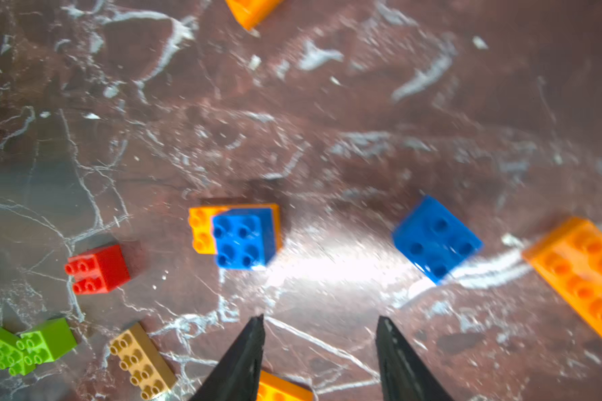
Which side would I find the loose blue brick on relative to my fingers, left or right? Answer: Hmm, right.
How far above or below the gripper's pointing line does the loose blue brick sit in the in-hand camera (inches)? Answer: Roughly 0.7 in up.
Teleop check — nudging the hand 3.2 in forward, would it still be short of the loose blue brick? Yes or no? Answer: no
